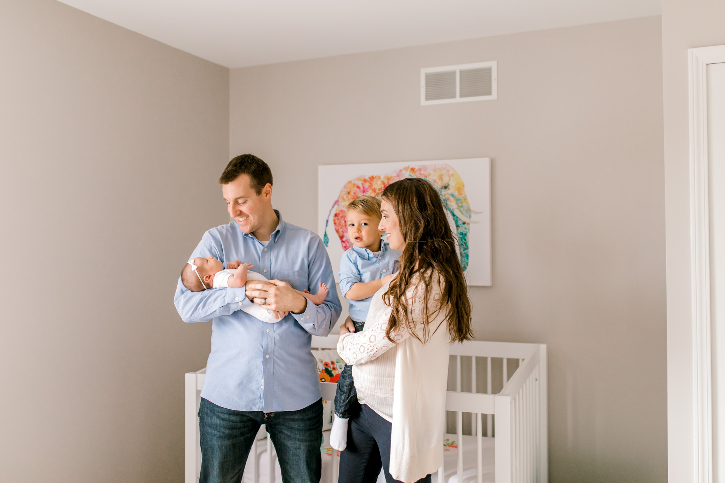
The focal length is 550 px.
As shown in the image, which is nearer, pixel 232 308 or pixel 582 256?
pixel 232 308

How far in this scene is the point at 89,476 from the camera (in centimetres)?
241

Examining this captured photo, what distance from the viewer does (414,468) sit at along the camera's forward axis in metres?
1.48

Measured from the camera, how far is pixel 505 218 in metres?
2.77

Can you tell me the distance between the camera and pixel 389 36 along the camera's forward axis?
2791 mm

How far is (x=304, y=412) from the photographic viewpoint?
1.71m

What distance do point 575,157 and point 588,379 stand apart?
42.1 inches

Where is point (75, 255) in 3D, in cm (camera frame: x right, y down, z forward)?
(-123, 6, 235)

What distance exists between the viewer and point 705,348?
1702mm

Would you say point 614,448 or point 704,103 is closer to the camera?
point 704,103

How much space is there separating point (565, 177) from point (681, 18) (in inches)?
40.0

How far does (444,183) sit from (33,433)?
2141mm

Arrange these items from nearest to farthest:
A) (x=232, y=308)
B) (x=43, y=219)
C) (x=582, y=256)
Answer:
1. (x=232, y=308)
2. (x=43, y=219)
3. (x=582, y=256)

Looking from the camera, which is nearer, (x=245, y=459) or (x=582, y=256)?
(x=245, y=459)

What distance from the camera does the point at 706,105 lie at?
5.63 ft

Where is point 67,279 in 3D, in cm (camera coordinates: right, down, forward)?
(-124, 16, 231)

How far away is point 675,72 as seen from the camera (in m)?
1.74

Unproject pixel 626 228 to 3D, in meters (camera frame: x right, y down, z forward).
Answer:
(1.23, -0.06, 2.57)

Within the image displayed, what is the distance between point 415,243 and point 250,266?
21.1 inches

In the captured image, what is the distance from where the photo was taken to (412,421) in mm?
1481

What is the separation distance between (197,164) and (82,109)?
0.76 m

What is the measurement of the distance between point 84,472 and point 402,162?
6.88 feet

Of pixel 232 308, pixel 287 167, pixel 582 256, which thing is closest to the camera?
pixel 232 308
